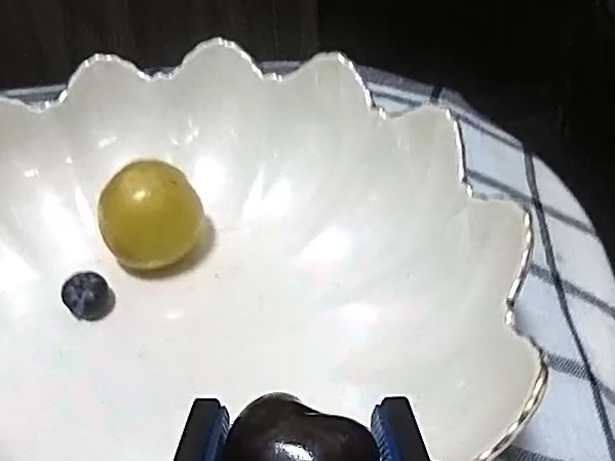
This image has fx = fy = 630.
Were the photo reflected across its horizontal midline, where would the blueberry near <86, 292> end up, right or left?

Left.

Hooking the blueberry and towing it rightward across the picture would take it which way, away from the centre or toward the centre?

Toward the centre.

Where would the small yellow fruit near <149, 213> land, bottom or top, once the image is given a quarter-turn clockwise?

Top.

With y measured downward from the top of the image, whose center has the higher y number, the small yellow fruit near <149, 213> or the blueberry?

The blueberry.

